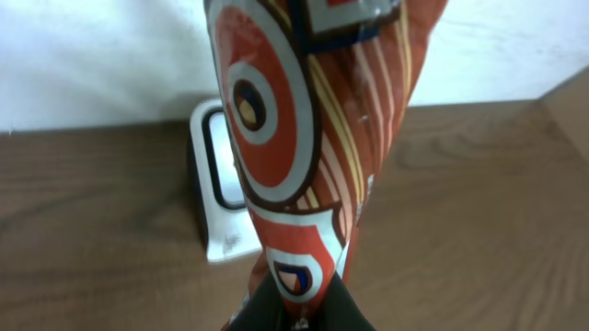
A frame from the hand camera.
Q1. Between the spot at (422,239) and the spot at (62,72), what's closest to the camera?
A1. the spot at (62,72)

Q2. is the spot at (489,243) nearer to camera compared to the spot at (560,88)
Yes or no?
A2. yes

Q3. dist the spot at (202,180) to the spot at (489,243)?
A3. 40.0 centimeters

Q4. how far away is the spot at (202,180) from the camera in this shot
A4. 22.0 centimeters

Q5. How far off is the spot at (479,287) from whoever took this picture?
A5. 36.8 centimeters

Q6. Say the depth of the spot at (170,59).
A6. 24.6 centimeters

